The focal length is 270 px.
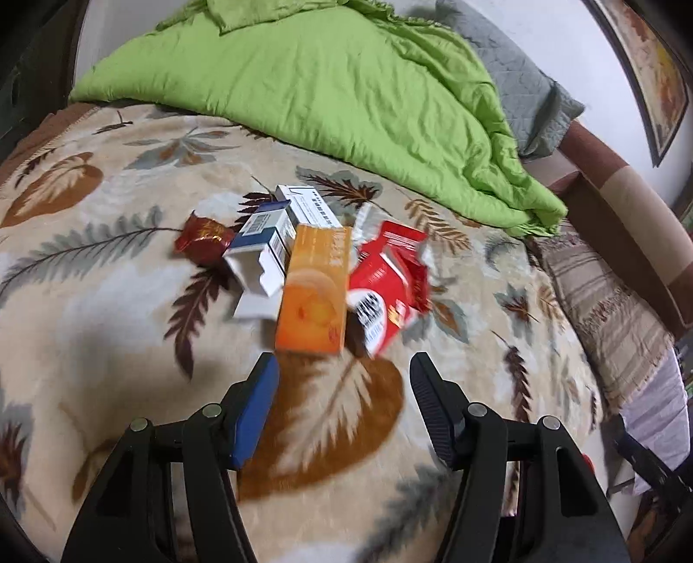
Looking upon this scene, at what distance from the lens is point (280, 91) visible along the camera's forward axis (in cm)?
35.6

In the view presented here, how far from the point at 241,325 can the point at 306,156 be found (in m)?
0.33

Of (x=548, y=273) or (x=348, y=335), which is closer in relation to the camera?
(x=348, y=335)

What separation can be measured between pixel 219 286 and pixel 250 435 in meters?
0.15

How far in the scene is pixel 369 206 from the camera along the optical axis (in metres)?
0.32

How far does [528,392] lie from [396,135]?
521 millimetres

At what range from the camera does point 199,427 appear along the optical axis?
0.213 ft

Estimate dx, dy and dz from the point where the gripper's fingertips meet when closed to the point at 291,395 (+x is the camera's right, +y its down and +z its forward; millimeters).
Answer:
(-38, 41, 45)

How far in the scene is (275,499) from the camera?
0.407 feet

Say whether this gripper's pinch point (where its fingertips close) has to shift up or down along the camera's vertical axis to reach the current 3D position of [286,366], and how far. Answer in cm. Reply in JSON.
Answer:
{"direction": "down", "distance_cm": 2.3}

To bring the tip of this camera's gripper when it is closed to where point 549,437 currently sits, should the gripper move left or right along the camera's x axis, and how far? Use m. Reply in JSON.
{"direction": "right", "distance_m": 0.064}

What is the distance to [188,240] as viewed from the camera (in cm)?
17.7

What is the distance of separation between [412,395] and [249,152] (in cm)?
37.5

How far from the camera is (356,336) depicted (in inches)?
8.42

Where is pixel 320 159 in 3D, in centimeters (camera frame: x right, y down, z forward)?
(-4.2, -22.1, 41.9)

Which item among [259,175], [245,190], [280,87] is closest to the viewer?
[245,190]

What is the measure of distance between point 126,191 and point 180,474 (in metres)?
0.28

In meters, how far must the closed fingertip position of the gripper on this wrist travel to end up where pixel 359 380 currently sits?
0.09

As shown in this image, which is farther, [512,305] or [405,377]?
[512,305]

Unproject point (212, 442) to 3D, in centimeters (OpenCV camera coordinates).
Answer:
(-3.8, 4.5, 6.1)

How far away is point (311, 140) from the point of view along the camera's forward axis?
0.41 meters

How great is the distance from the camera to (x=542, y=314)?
17.85 inches

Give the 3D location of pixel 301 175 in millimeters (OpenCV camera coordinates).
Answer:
(-64, -165, 361)

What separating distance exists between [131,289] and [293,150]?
345 mm

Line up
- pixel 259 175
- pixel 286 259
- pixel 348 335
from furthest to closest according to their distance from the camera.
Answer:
pixel 259 175 > pixel 348 335 > pixel 286 259

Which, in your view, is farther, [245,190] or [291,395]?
[245,190]

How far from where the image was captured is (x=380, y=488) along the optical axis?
0.15 m
